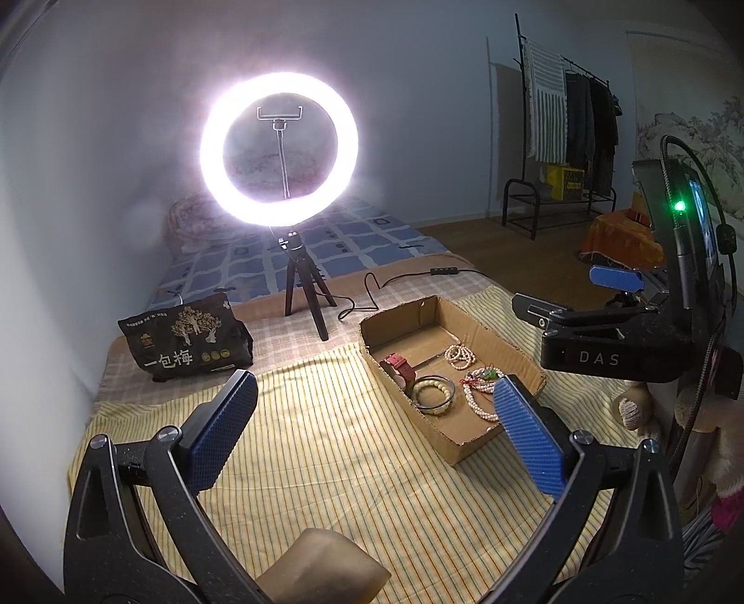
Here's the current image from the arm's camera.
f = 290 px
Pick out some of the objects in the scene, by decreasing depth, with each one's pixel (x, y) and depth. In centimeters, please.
1. yellow box: [566, 183], 175.4 cm
2. dark hanging garment: [581, 143], 159.0 cm
3. striped towel: [555, 104], 145.6 cm
4. cardboard box: [421, 331], 51.6 cm
5. ring light: [291, 212], 45.5 cm
6. black snack bag: [204, 335], 42.6 cm
7. bangle bracelet: [446, 385], 40.3 cm
8. beaded bracelet: [483, 379], 39.6 cm
9. red watch: [395, 364], 37.5 cm

